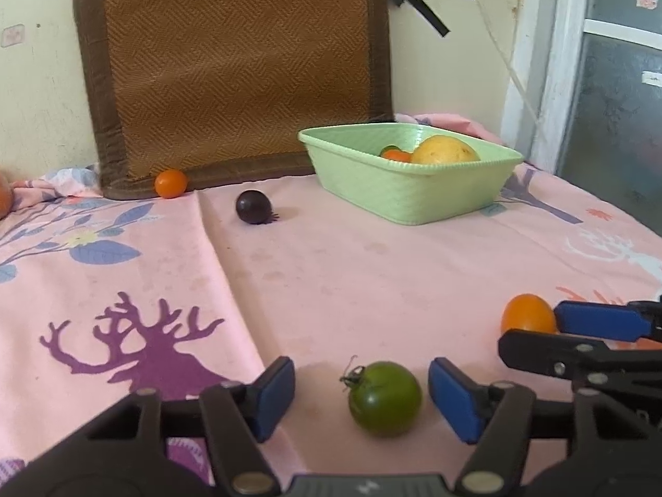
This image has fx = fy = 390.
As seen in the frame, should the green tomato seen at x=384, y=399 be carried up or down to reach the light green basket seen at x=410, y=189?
up
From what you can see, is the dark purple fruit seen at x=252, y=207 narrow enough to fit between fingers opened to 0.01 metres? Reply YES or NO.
NO
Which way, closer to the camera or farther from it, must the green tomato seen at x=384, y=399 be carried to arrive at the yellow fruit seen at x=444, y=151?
farther
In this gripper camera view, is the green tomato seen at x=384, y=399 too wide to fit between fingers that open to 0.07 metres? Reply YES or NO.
NO
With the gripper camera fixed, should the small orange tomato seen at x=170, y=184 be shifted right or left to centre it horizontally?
right
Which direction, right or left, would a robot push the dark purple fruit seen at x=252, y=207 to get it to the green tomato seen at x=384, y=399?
right
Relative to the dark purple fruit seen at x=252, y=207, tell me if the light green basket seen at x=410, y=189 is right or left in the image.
right
